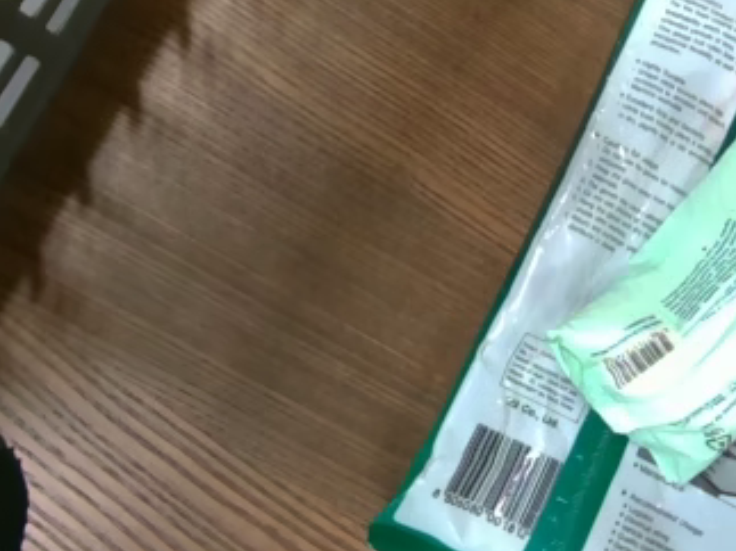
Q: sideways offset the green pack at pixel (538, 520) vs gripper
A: Estimate: 4.6 cm right.
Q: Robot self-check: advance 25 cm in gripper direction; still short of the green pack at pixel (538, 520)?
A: no
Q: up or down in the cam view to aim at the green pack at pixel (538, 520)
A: Shift down.
